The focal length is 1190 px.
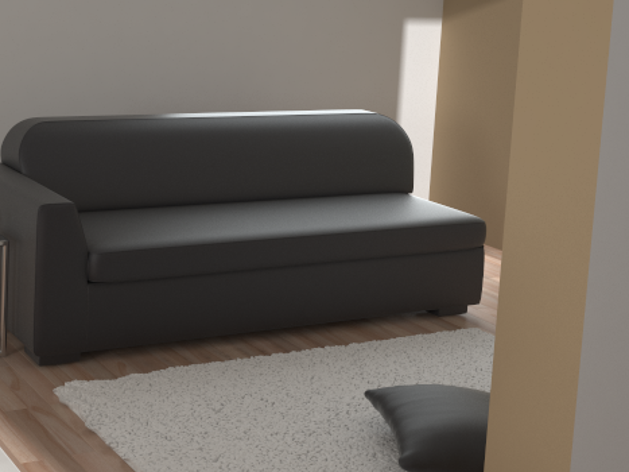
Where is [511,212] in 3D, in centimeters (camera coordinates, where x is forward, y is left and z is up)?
(271, -43, 6)

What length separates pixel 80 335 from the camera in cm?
458

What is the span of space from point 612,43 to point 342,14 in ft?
14.9

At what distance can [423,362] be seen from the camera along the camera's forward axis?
4.90 meters

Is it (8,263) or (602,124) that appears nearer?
(602,124)

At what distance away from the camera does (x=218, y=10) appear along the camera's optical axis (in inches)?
252

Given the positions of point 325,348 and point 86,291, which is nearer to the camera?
point 86,291

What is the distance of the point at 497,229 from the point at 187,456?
3594 mm

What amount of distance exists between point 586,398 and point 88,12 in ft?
13.4

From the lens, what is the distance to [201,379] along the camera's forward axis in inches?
177

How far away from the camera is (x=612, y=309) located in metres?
2.60

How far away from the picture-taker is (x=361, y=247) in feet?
17.1

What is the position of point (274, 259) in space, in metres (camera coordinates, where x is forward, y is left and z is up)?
(4.97, 0.17, -0.10)

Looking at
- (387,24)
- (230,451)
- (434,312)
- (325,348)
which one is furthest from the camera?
(387,24)

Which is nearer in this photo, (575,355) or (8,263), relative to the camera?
(575,355)

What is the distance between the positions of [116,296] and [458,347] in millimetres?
1474

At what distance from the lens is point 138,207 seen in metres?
5.20

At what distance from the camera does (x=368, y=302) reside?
17.5 ft

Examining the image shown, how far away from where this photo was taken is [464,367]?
192 inches

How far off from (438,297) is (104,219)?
1.59 metres

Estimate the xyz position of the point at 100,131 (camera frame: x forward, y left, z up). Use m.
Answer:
(5.20, 0.95, 0.46)

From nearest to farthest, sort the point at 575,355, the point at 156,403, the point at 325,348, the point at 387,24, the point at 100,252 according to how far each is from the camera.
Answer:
the point at 575,355
the point at 156,403
the point at 100,252
the point at 325,348
the point at 387,24

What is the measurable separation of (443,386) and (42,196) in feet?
5.42
